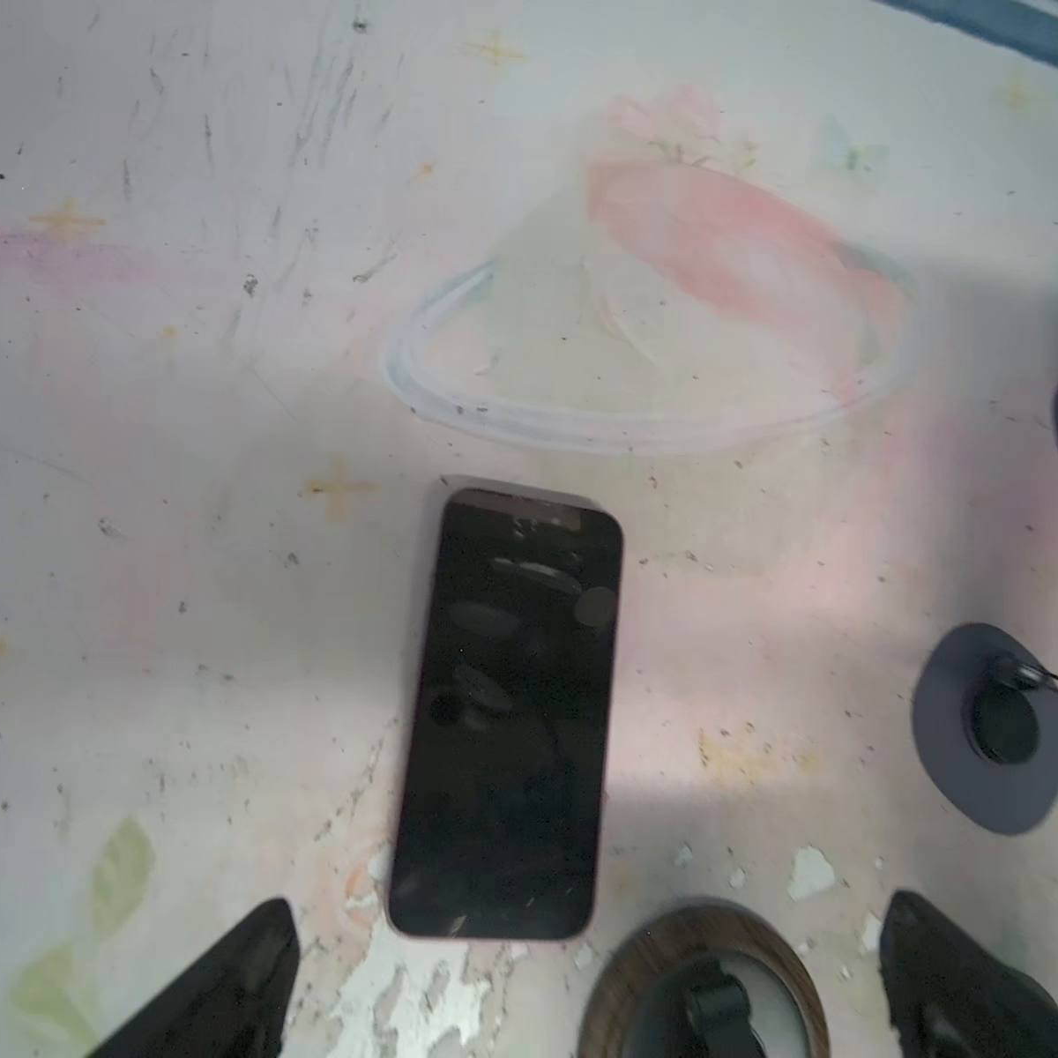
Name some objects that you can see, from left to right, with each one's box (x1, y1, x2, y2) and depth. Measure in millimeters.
black smartphone: [388, 488, 623, 940], 208 mm
round wooden object: [577, 905, 831, 1058], 214 mm

